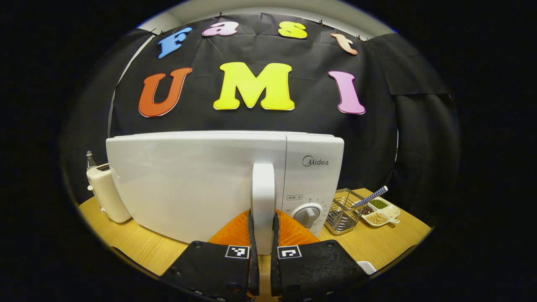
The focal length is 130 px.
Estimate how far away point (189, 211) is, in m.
0.148
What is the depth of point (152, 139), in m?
0.125
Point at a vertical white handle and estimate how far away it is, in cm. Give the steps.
Location: (263, 197)
Endpoints: (250, 208), (275, 208)
Size in pixels = 275 − 250 = 25 px
Physical size ≈ 2.3 cm
Depth = focal length × physical size / size in pixels = 130 × 2.3 / 25 = 12.0 cm
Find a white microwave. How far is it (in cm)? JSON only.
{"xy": [197, 180], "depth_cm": 13.8}
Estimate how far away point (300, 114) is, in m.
0.587
